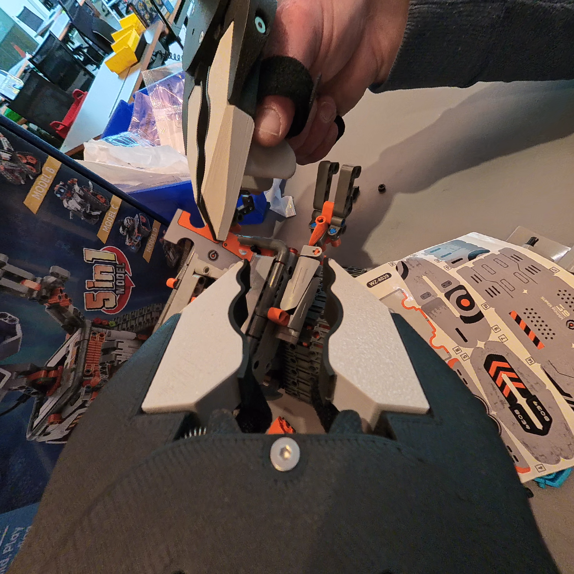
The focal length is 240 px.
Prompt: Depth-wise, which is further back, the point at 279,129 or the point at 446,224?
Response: The point at 446,224

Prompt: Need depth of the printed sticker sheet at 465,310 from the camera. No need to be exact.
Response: Approximately 0.17 m

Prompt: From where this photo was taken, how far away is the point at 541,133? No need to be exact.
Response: Approximately 0.23 m

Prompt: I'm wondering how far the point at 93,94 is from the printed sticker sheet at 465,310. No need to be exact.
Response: Approximately 3.05 m

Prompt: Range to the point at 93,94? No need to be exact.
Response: Approximately 2.04 m

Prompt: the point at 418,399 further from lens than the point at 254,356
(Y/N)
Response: N

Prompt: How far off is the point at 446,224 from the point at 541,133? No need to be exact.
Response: Approximately 0.12 m

